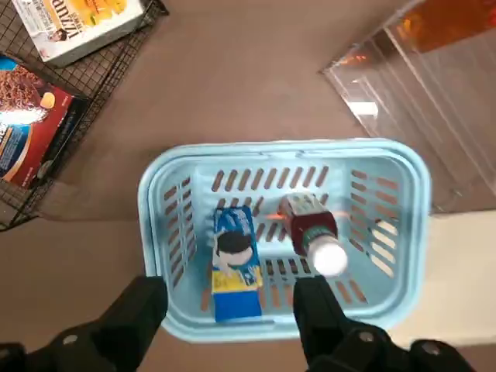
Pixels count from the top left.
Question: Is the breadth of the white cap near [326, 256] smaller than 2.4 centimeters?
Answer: No

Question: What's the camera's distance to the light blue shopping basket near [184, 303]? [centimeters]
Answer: 38.2 centimeters

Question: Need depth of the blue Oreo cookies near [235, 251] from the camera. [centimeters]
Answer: 39.6 centimeters

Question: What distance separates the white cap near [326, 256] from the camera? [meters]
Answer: 0.317 meters

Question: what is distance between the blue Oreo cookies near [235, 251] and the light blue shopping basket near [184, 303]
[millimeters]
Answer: 92 millimeters

